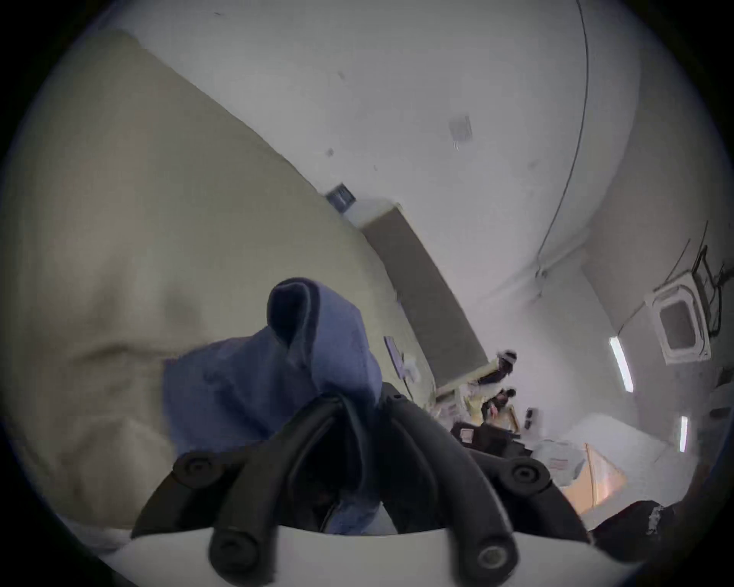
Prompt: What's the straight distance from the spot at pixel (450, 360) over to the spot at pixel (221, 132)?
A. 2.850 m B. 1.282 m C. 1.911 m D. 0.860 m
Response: B

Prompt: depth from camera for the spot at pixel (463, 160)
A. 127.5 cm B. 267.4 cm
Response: A

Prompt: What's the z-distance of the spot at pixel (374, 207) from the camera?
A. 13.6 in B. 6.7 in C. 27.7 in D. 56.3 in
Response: D

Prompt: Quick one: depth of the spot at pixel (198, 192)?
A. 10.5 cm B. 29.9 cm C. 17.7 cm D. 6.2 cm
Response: B

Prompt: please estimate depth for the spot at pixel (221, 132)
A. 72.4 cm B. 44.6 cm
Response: B

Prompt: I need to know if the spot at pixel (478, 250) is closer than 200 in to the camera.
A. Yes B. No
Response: A

